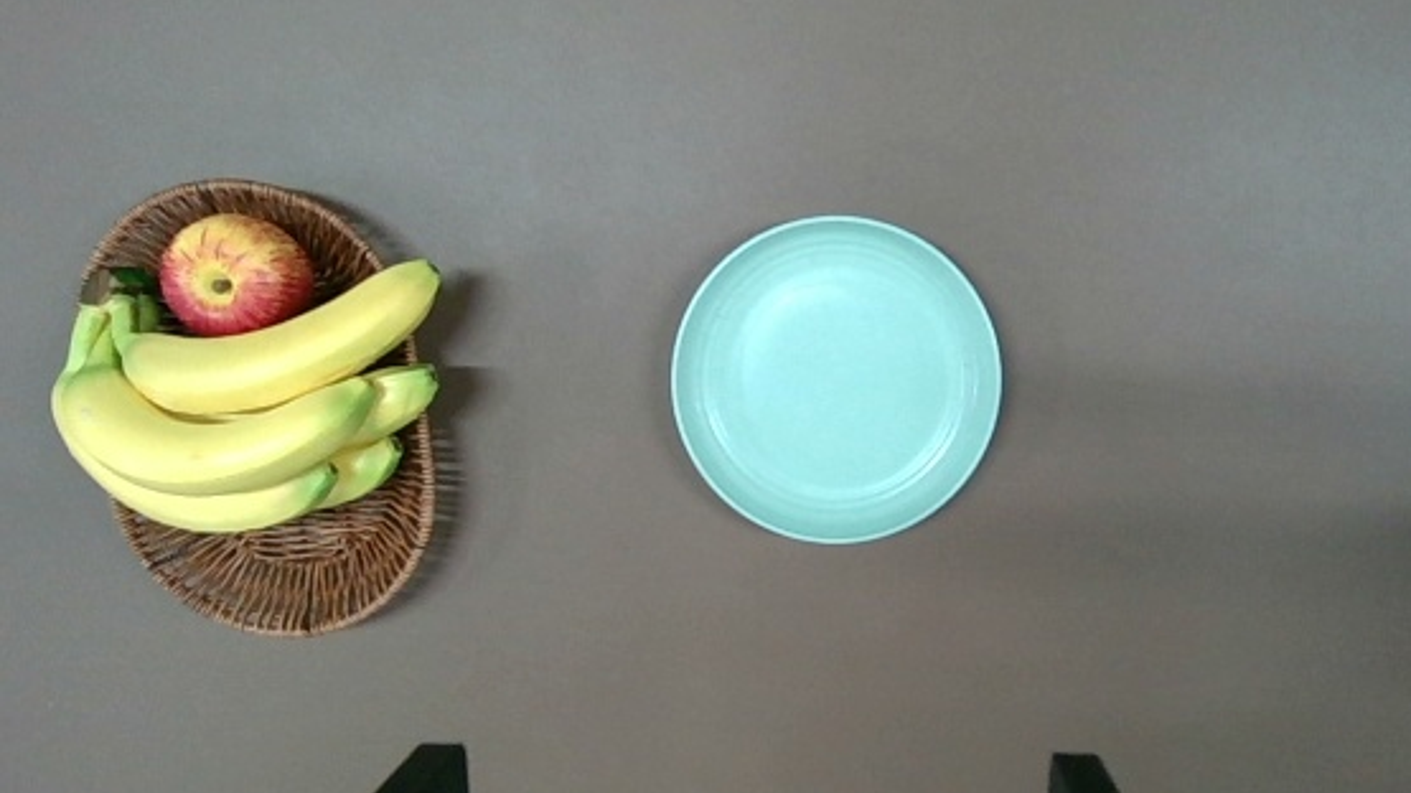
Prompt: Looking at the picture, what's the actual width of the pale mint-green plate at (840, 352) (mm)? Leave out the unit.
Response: 198

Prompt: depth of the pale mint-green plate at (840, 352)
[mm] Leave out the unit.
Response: 606

